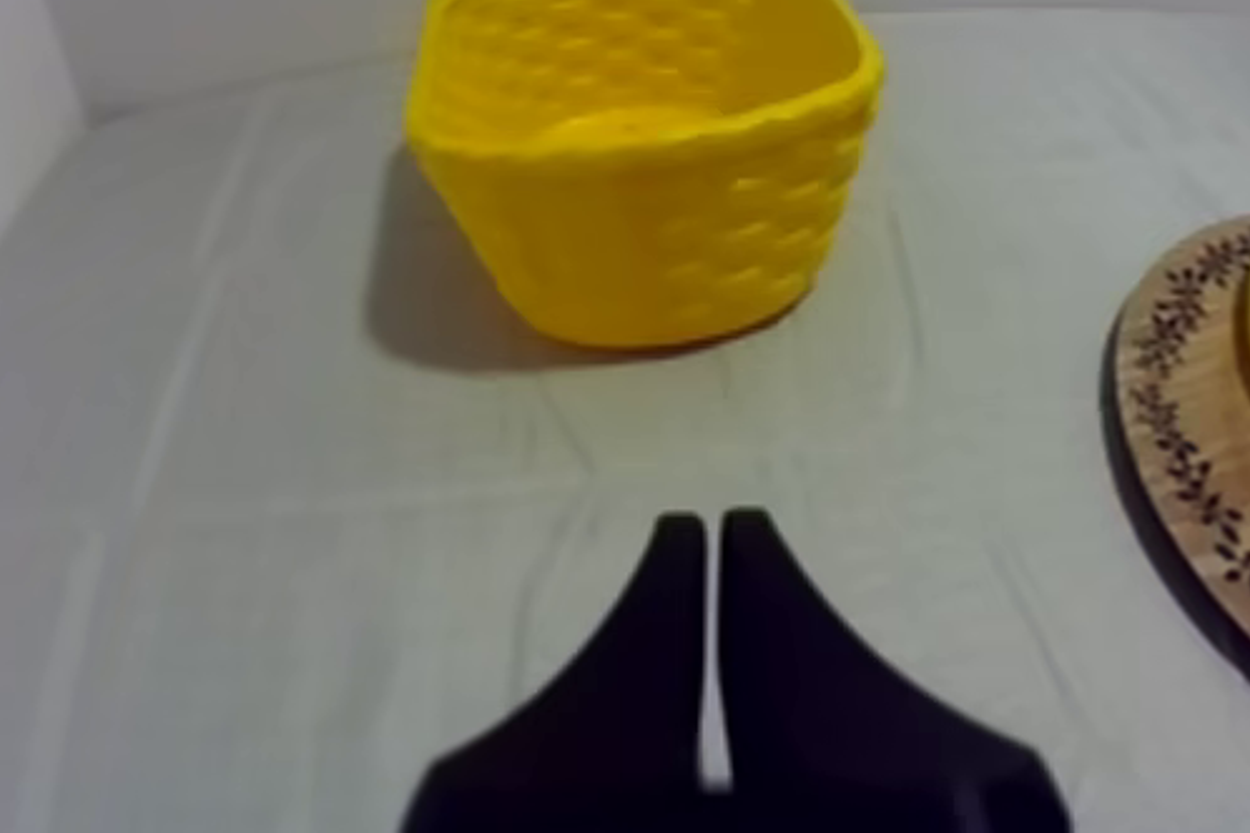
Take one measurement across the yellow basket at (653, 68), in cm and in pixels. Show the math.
Physical size: about 17.8 cm
Edges: (410, 136), (862, 136)
Apparent size = 862 - 410 = 452 px
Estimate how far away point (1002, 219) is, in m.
0.494
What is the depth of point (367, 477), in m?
0.386
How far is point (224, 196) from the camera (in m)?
0.571
